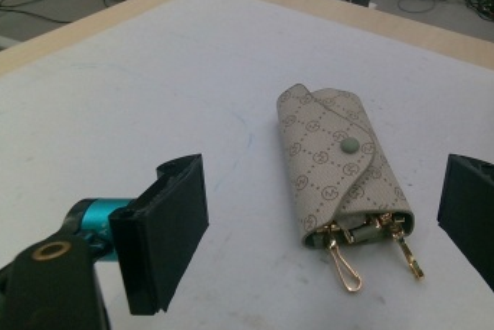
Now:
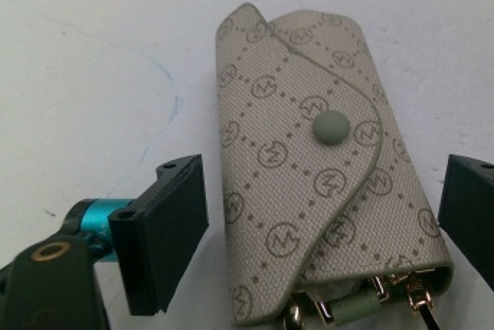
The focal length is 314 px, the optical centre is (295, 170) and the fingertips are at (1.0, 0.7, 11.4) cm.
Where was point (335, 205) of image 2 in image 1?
[353, 178]
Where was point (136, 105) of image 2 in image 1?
[226, 137]
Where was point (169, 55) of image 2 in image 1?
[242, 109]
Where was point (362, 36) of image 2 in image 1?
[361, 103]
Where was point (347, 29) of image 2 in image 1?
[353, 99]
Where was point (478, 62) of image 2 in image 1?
[430, 121]
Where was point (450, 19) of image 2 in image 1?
[413, 96]
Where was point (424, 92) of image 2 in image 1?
[398, 137]
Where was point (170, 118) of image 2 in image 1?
[248, 145]
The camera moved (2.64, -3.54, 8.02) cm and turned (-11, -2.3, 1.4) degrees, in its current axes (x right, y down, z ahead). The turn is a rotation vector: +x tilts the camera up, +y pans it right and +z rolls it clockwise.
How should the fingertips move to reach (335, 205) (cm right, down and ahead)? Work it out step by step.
In image 1: (353, 178)
Lens distortion: small
Without the rotation = (353, 178) rotated by (11, 2.3, -1.4) degrees = (367, 115)
Shift in y = 115 - 205 = -90 px
Pixels from centre = 115 - 170 = -55 px
Depth = (focal length * move down - pixels from centre * move ahead) / shift = (314 * (-3.54) - (-55) * 8.02) / (-90) = (-1111.56 - (-441.1)) / (-90) = -670.46 / (-90) = 7.4 cm
Right of the camera = (x - centre x) * depth / focal length = (335 - 295) * 7.4 / 314 = 0.9 cm
Down from the camera = (y - centre y) * depth / focal length = (205 - 170) * 7.4 / 314 = 0.8 cm
From the fingertips = (right, down, depth) - fingertips = (0.9, 0.8, 7.4) - (1.0, 0.7, 11.4) = (-0.1, 0.1, -4.0) cm
Between the fingers? maybe
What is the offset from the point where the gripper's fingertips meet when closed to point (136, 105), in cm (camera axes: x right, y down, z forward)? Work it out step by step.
In image 1: (226, 137)
Lens distortion: small
Without the rotation = (226, 137) rotated by (11, 2.3, -1.4) degrees = (235, 76)
Shift in x = 235 - 136 = 99 px
Pixels from centre = 235 - 295 = -60 px
Depth = (focal length * move right - pixels from centre * move ahead) / shift = (314 * 2.64 - (-60) * 8.02) / 99 = (828.96 - (-481.2)) / 99 = 1310.16 / 99 = 13.2 cm
Right of the camera = (x - centre x) * depth / focal length = (136 - 295) * 13.2 / 314 = -6.7 cm
Down from the camera = (y - centre y) * depth / focal length = (105 - 170) * 13.2 / 314 = -2.7 cm
From the fingertips = (right, down, depth) - fingertips = (-6.7, -2.7, 13.2) - (1.0, 0.7, 11.4) = (-7.7, -3.4, 1.8) cm
Between the fingers? no
